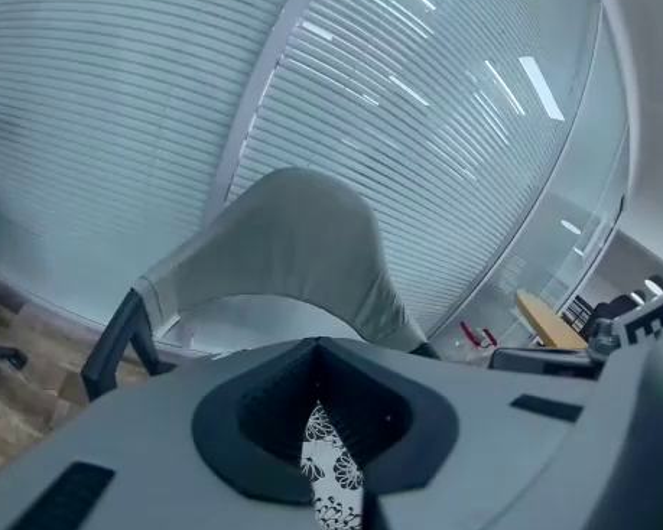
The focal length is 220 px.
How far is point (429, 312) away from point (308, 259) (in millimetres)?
756

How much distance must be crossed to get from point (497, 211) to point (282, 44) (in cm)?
89.5

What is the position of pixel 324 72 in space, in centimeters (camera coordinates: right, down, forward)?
(-0.7, -38.8, 34.2)

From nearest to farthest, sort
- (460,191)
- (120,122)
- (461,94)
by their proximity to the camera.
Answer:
(120,122), (461,94), (460,191)

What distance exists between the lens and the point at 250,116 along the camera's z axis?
0.355m

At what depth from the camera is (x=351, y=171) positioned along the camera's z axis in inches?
19.25

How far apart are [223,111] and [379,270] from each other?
0.459 metres

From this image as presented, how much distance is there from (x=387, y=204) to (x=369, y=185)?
0.275ft

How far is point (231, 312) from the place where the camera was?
0.639m

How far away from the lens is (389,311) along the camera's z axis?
1.478 ft

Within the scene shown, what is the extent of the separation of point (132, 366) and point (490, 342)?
1.443m

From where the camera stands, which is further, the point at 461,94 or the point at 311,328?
the point at 311,328

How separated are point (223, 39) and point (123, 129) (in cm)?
27.9

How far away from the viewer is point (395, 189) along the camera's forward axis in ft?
1.813

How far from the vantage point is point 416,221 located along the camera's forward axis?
637mm

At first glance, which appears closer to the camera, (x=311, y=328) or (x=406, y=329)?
(x=406, y=329)

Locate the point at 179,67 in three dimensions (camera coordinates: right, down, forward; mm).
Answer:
(-286, -371, 253)

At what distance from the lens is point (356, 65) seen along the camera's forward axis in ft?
1.138

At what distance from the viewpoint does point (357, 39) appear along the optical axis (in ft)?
1.026

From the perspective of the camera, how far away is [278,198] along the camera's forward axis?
339mm

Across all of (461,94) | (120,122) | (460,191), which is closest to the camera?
(120,122)

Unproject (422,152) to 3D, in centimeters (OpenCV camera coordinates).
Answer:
(24.6, -28.9, 50.9)

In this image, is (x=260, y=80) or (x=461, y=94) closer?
(x=260, y=80)
